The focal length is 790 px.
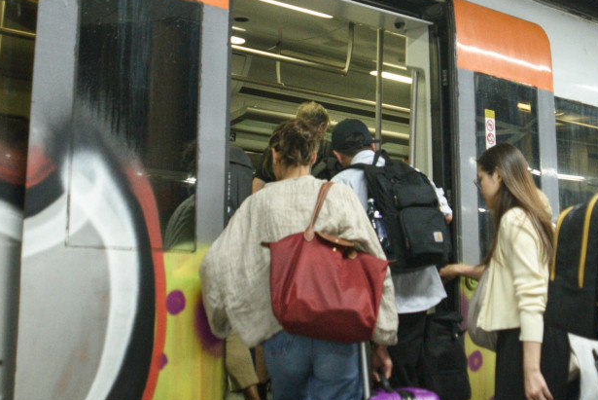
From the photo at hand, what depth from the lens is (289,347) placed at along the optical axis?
109 inches

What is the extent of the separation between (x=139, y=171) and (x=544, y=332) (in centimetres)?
153

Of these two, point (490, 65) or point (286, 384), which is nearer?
point (286, 384)

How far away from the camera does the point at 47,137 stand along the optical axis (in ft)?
8.39

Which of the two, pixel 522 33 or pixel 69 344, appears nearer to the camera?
pixel 69 344

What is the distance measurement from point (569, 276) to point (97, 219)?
150 cm

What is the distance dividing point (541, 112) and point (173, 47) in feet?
7.59

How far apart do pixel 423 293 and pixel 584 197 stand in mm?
1644

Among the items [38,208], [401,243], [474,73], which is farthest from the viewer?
[474,73]

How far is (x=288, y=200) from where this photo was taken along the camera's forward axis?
9.37 ft

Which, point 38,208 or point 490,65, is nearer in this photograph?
point 38,208

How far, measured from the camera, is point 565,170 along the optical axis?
4.52m

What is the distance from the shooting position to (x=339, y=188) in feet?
9.62

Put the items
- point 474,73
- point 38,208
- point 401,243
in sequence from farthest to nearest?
point 474,73 → point 401,243 → point 38,208

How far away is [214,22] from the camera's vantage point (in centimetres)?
306

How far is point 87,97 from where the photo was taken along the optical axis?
2.67 m

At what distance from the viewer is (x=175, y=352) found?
9.19 feet

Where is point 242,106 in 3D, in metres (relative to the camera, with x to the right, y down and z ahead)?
(-0.50, -0.83, 6.93)

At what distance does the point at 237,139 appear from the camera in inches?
283

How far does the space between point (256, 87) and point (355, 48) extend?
0.90 meters

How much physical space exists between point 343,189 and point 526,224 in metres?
0.67

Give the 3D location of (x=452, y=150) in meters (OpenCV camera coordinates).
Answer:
(0.76, -0.25, 3.96)

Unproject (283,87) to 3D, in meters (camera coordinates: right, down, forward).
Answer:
(-0.13, -0.90, 6.23)
